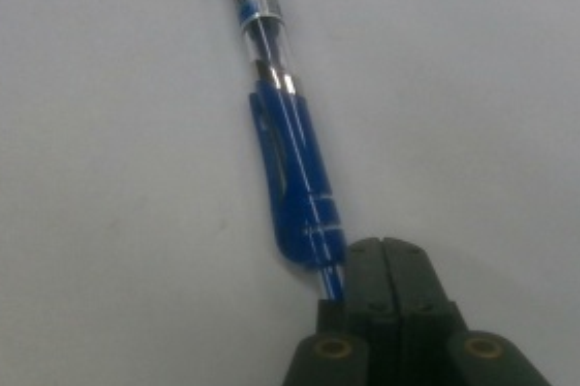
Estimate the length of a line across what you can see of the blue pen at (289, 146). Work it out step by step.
Physical span ≈ 1.4 cm
Edges: (263, 154), (317, 139)
Span in pixels = √((317 - 263)² + (154 - 139)²) = 56 px
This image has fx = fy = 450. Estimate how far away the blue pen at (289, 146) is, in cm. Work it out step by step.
Depth = focal length · physical span / span in pixels = 450 · 1.4 / 56 = 11.2 cm
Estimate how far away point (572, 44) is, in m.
0.127
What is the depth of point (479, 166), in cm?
12.0
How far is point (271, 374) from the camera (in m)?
0.109
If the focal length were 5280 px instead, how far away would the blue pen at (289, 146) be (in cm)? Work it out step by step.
Depth = focal length · physical span / span in pixels = 5280 · 1.4 / 56 = 132.0 cm
